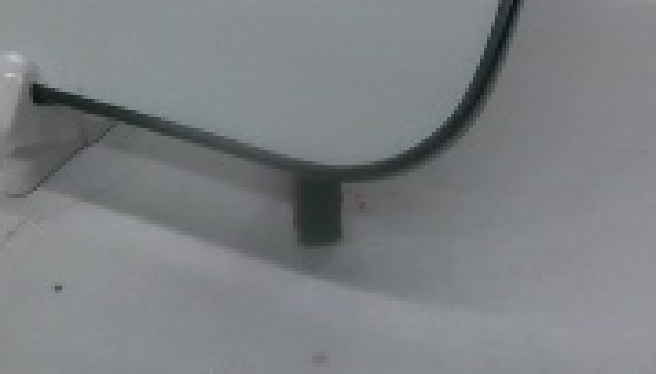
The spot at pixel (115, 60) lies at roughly 0.187 metres from the camera.
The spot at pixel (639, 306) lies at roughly 0.185 metres from the camera.
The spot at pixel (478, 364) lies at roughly 0.169 metres from the camera.
